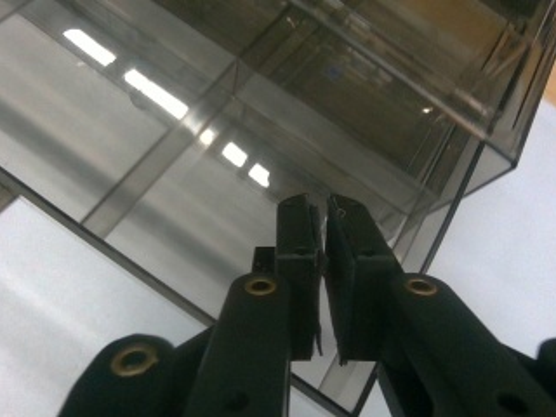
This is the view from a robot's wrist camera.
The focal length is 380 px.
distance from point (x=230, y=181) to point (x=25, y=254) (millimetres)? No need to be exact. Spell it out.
Ninety-four millimetres
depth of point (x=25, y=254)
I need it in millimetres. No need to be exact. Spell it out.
One hundred fifty-six millimetres
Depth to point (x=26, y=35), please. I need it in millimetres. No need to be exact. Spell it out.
One hundred ninety-four millimetres
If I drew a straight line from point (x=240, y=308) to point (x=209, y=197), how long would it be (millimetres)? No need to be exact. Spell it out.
One hundred twenty-five millimetres
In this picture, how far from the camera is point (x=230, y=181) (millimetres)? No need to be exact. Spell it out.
One hundred ninety millimetres
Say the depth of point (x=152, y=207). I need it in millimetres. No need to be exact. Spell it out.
One hundred seventy-seven millimetres
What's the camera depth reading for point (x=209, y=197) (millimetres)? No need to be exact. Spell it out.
One hundred eighty-five millimetres
